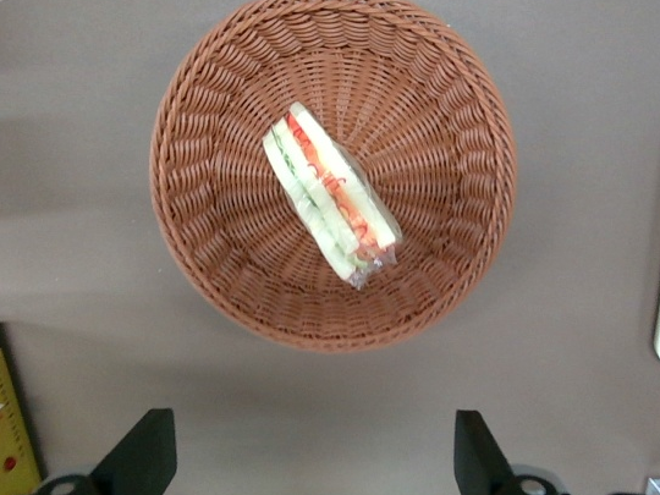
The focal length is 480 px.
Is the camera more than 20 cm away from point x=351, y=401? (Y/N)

Y

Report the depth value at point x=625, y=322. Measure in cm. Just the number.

46.2

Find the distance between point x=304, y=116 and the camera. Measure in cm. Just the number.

37.2

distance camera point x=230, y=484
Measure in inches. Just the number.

21.5

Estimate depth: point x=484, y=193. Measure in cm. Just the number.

39.0

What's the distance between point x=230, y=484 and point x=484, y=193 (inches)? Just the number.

17.0

